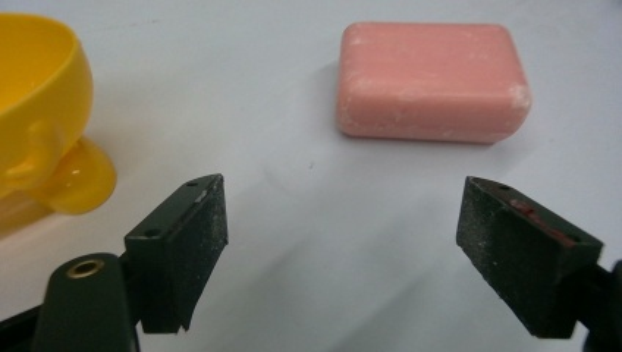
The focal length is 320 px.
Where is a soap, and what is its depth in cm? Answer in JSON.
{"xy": [432, 81], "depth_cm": 12.5}
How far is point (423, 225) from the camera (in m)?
0.12
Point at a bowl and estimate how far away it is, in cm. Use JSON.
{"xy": [46, 110], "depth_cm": 9.8}
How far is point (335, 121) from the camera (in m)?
0.15
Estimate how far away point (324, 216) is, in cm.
12.9
